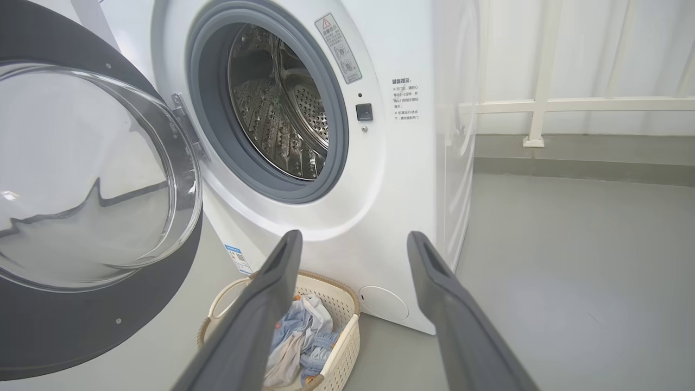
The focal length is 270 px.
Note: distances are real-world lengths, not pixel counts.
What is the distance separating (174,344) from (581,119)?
5.266ft

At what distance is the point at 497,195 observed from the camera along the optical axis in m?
0.943

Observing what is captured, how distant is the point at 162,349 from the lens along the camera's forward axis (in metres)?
0.664

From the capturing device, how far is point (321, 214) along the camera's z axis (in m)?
0.514

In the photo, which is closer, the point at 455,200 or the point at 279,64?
the point at 455,200

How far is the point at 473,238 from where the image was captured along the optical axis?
788 millimetres

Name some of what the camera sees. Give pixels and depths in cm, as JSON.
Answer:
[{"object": "white railing", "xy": [543, 103], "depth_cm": 95.7}, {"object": "basket", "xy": [342, 337], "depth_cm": 43.0}]

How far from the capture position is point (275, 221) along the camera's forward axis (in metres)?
0.594

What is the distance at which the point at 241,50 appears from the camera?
54.8cm

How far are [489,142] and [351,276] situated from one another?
962mm

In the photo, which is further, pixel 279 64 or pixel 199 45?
pixel 279 64

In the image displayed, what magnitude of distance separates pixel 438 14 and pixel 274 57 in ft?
1.993

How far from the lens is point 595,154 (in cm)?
91.1

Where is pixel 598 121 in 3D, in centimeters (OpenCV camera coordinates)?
(100.2, -38.0, 101.5)

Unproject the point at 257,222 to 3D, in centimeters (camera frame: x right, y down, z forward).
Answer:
(-20.4, 1.3, 60.8)

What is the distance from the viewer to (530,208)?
84.8 centimetres

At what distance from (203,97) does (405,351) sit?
2.105 ft

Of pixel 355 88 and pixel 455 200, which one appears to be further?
pixel 455 200
